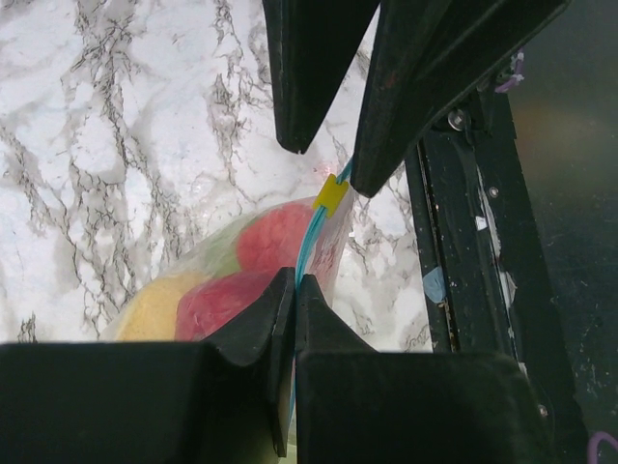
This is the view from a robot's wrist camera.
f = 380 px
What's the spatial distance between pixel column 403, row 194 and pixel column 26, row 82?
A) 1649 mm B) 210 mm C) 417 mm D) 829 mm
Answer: C)
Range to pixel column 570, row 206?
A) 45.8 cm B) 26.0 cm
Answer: A)
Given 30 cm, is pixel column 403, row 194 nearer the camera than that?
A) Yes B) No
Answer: B)
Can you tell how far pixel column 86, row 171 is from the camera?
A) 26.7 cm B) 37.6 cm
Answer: B)
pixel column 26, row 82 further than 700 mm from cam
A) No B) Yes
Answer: A)
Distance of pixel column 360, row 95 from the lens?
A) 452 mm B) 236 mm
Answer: A)
